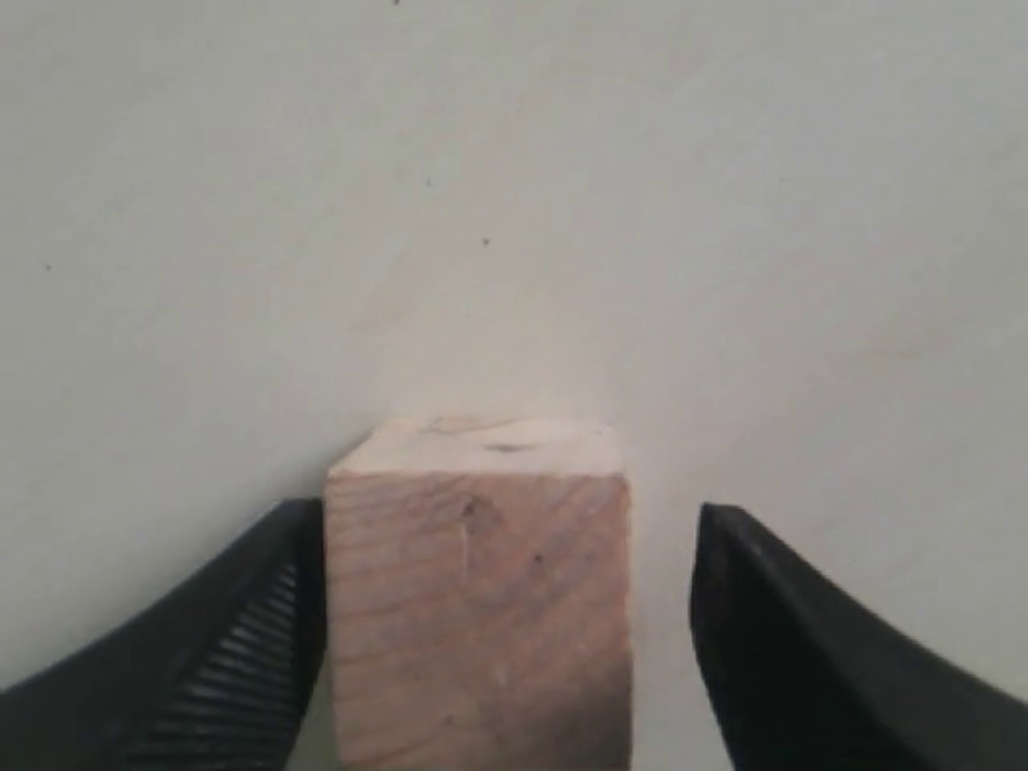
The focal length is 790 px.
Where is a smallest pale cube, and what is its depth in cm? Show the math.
Pixel: (476, 537)
Opposite edges: (330, 595), (627, 595)
Apparent span = 627 - 330 = 297 px
Real span ≈ 3.7 cm
Distance = focal length · real span / apparent span = 790 · 3.7 / 297 = 9.8 cm
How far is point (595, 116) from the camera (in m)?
0.13
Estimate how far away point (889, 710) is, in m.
0.07
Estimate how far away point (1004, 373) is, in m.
0.13
